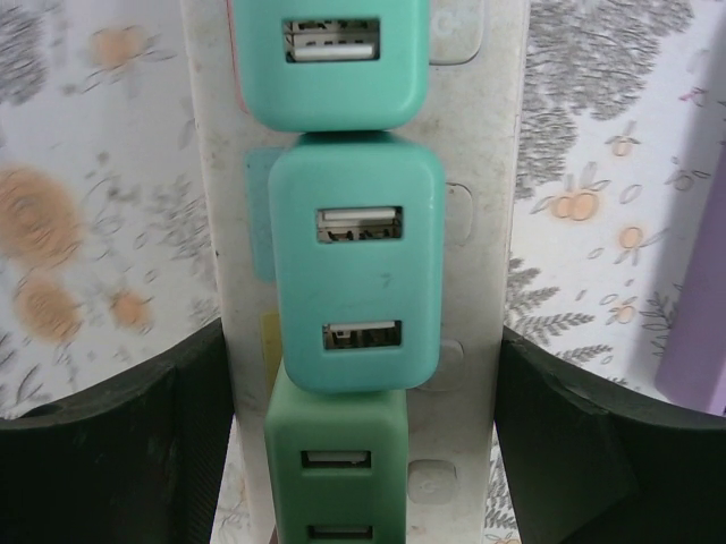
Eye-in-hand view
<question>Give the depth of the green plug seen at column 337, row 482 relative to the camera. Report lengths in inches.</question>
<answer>3.2</answer>
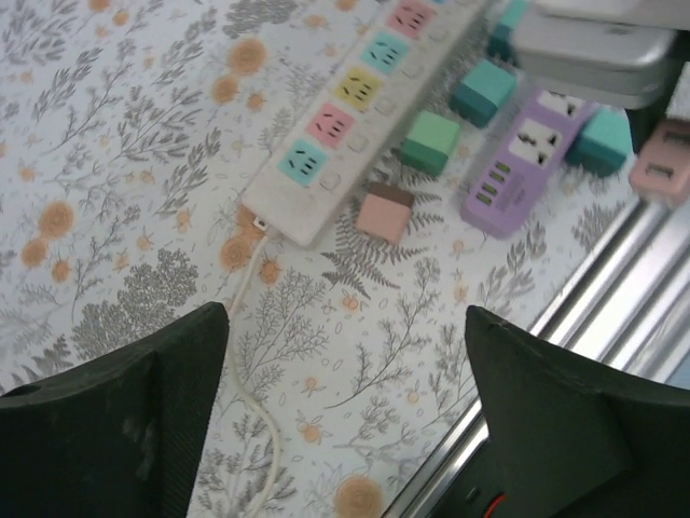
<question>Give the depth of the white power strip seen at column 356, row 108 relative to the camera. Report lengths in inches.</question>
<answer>14.9</answer>
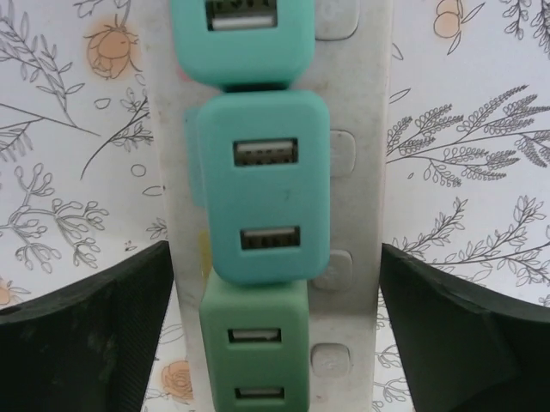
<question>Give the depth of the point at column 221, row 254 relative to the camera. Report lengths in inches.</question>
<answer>3.0</answer>
